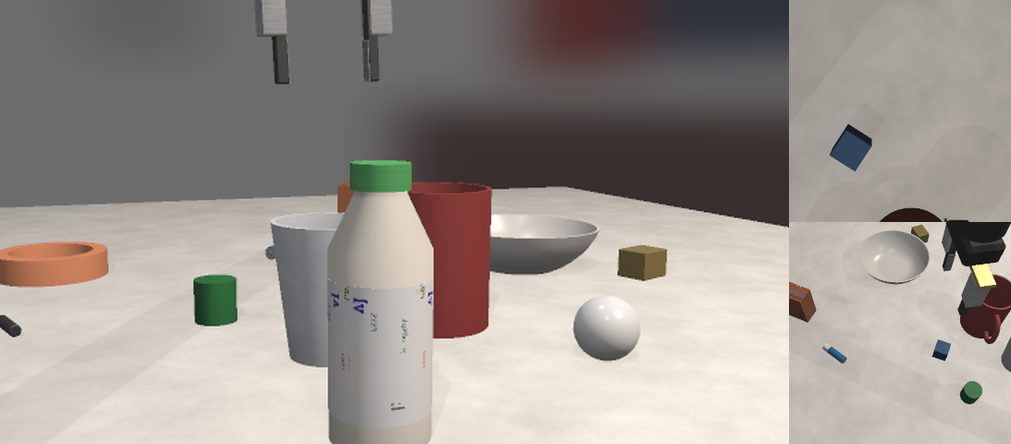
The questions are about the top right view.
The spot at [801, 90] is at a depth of 32.3 cm.
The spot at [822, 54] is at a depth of 32.0 cm.
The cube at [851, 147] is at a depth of 30.8 cm.
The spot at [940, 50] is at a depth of 32.8 cm.
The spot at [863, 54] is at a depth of 32.3 cm.
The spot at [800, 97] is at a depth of 32.4 cm.
